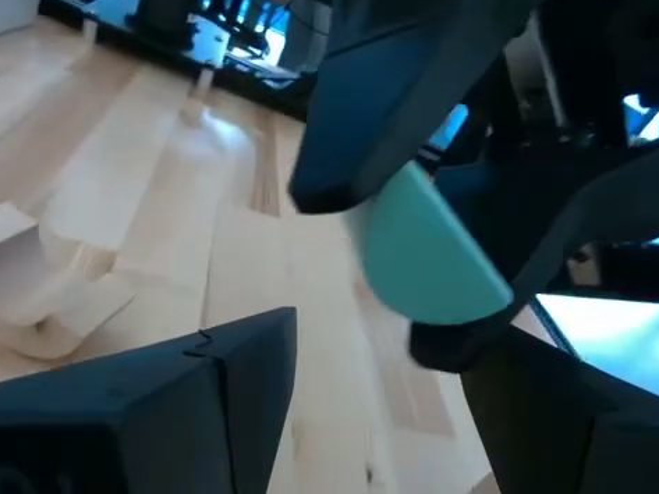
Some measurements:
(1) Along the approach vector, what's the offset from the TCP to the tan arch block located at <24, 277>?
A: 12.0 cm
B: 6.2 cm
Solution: B
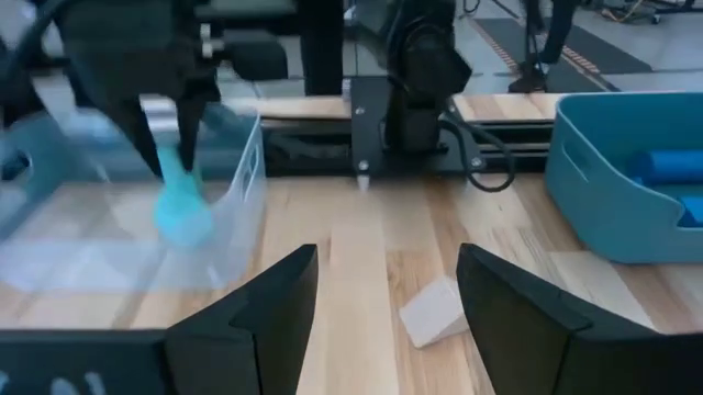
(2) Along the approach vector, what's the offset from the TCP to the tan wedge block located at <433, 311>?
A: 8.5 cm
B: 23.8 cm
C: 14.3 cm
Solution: A
